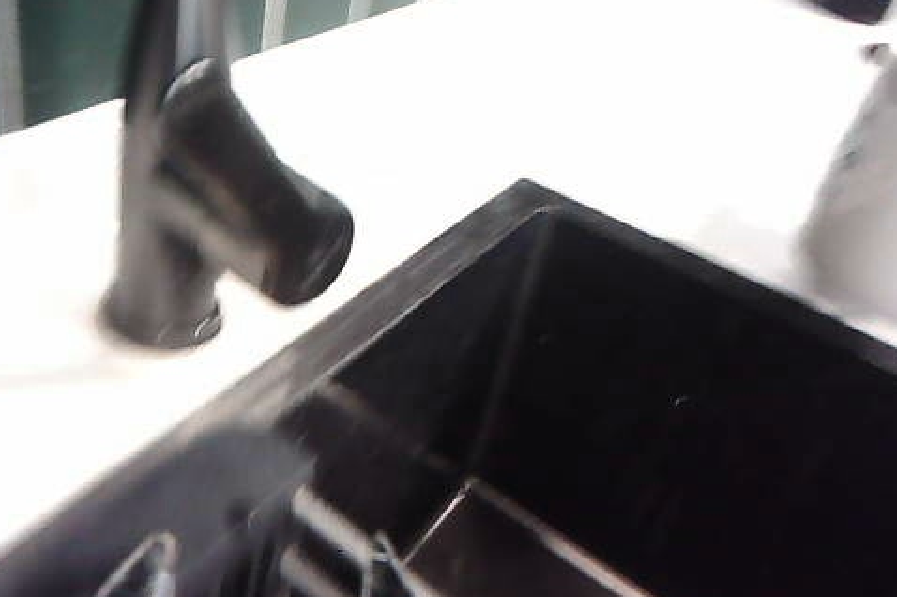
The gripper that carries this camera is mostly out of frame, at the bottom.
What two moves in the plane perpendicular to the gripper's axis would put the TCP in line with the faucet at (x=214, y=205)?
3.0 centimetres to the left / 2.8 centimetres down

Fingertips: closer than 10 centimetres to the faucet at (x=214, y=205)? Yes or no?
no

